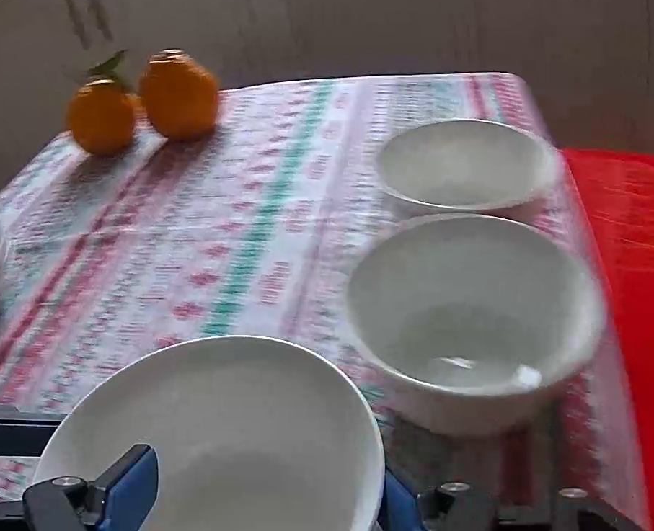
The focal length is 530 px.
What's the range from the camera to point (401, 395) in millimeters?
196 mm
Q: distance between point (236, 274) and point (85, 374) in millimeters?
113 mm
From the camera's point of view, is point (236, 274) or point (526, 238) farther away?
point (236, 274)
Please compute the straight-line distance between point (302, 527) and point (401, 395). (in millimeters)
70 mm
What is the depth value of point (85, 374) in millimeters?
285 mm
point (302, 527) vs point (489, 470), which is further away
point (489, 470)
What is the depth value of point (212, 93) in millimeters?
502 mm
